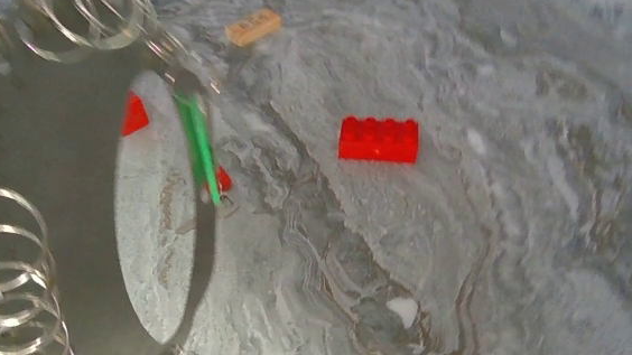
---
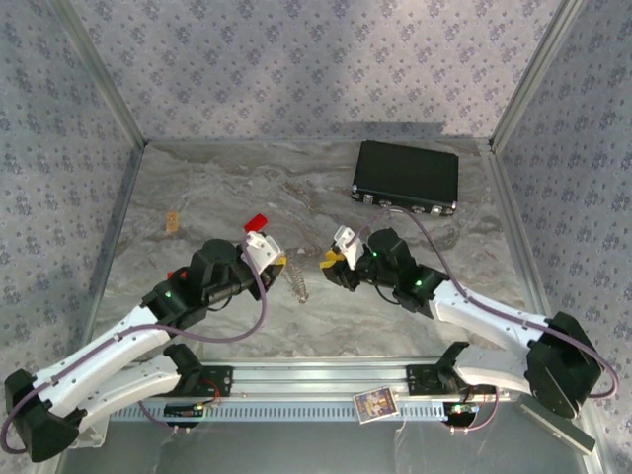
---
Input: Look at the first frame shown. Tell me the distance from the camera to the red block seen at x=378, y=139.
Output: Depth: 354 mm.
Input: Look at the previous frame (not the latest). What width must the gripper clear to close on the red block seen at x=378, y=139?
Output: Probably around 35 mm.
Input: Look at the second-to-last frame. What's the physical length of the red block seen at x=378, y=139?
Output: I'd guess 63 mm.
